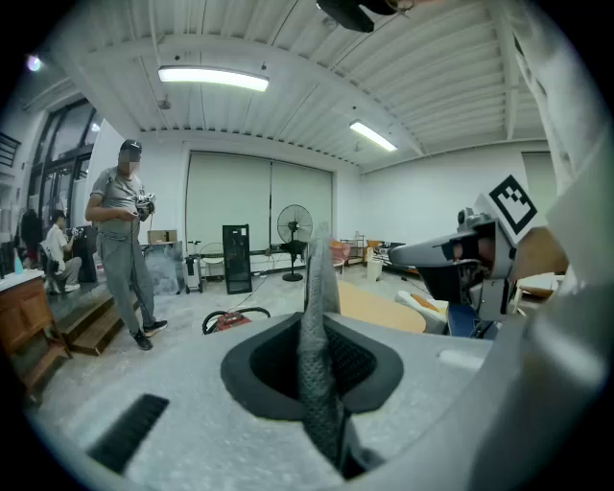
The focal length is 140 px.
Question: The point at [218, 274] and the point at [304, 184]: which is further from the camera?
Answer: the point at [304, 184]

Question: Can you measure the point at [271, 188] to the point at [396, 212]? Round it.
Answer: approximately 11 ft

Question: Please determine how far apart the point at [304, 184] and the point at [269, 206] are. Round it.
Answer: approximately 4 ft

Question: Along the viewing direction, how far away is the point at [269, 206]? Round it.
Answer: approximately 11 ft

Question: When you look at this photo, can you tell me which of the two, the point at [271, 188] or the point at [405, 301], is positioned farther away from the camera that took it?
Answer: the point at [271, 188]

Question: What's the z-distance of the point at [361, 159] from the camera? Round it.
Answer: approximately 12 ft

